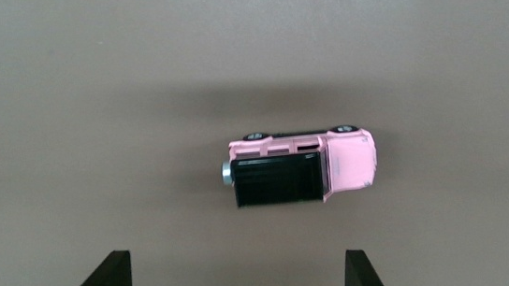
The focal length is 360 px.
What two moves in the plane at right angles to the fingers would put the TCP in line with the pink jeep toy?
A) 0.8in to the right, 0.4in up
B) 0.8in to the left, 0.4in up
A
The pink jeep toy: still ahead of the fingertips after they advance 10in in the direction they face?
A) No
B) Yes
A
